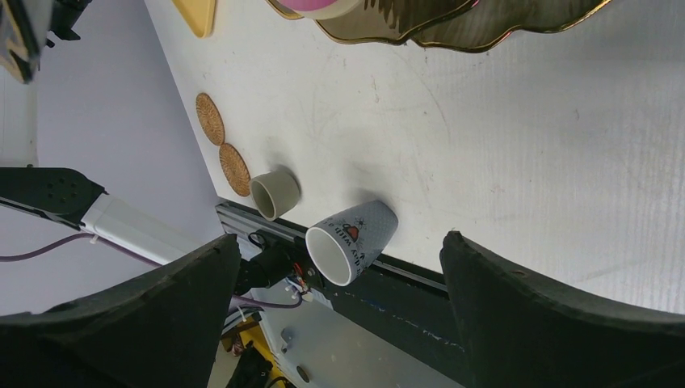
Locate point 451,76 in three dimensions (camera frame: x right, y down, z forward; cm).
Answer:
(8.6, -9.6, 27.5)

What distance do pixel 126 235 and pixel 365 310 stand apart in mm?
369

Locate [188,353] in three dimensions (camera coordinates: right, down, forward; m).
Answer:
(-0.044, 0.045, 0.099)

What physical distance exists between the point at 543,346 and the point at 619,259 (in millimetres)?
224

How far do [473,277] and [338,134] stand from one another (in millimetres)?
311

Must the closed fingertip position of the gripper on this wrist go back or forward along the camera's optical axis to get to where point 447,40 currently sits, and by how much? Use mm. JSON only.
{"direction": "forward", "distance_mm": 79}

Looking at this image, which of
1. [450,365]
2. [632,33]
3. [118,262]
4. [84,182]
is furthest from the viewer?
[118,262]

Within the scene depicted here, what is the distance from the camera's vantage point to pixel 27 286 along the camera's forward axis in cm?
64.7

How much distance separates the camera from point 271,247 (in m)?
0.635

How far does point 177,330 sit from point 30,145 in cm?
53.5

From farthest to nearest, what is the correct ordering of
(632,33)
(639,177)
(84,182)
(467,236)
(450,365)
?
(84,182) → (450,365) → (467,236) → (639,177) → (632,33)

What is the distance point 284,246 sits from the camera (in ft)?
2.087

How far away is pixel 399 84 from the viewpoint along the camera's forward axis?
314 millimetres

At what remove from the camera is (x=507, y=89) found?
0.248m

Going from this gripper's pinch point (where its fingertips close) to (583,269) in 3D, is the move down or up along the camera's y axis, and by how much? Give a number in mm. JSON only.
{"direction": "down", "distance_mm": 37}

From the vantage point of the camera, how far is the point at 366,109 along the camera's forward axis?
0.357m

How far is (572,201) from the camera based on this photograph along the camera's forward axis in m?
0.247

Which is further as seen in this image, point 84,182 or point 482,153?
point 84,182

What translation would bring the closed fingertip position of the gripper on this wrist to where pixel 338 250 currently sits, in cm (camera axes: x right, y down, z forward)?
(-0.3, 3.7, 21.1)

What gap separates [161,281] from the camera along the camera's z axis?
9.0cm

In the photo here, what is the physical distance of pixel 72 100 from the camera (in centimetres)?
63.9

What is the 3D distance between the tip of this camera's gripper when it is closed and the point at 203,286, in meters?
0.059

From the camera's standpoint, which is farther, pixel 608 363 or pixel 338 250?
pixel 338 250

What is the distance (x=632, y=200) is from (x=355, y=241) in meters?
0.214

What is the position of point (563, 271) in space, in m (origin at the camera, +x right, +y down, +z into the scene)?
(0.174, 0.058, 0.273)

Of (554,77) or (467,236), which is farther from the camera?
(467,236)

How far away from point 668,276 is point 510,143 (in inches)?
5.13
